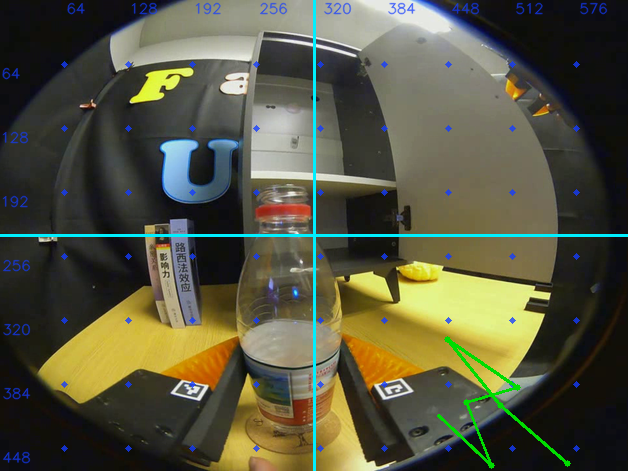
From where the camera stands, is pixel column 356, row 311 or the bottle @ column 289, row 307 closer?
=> the bottle @ column 289, row 307
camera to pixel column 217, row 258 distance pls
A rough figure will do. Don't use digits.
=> seven hundred nine millimetres
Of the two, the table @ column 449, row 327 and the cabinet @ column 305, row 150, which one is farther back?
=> the cabinet
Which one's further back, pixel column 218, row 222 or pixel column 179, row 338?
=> pixel column 218, row 222
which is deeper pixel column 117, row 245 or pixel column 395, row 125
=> pixel column 117, row 245
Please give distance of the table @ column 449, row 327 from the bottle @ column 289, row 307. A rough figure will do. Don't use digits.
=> four hundred twenty-six millimetres
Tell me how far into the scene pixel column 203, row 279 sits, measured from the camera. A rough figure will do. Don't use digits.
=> six hundred eighty-eight millimetres
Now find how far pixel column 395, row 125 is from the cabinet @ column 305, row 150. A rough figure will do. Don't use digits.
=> three hundred nineteen millimetres
